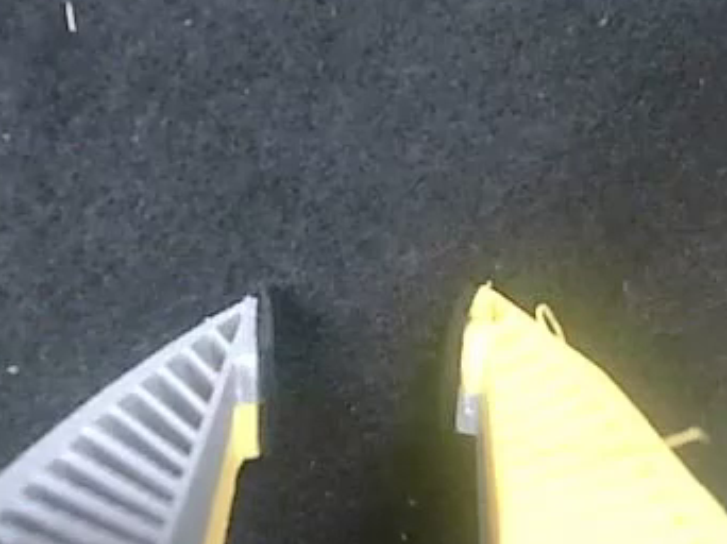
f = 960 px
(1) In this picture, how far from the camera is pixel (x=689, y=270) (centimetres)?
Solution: 13.4 centimetres
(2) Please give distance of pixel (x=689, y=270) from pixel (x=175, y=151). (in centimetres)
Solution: 7.2 centimetres
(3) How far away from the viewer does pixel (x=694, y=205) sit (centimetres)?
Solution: 12.9 centimetres
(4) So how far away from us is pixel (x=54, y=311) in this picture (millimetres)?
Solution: 133 millimetres
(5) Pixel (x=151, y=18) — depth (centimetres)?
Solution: 12.5 centimetres
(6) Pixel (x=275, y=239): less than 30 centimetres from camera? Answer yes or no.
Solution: yes
